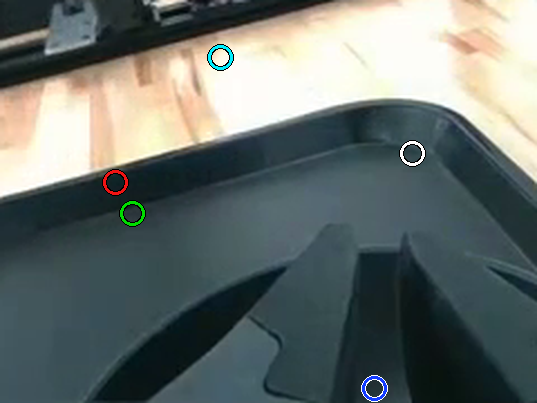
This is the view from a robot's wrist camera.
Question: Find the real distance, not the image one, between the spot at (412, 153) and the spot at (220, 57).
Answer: 11.0 inches.

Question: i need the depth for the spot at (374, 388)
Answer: 11.7 inches.

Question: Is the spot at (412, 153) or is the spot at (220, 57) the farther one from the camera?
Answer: The spot at (220, 57).

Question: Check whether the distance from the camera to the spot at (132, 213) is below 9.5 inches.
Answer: Nope.

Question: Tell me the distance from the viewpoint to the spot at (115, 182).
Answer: 18.0 inches.

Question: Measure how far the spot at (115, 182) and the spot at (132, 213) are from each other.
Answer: 0.9 inches.

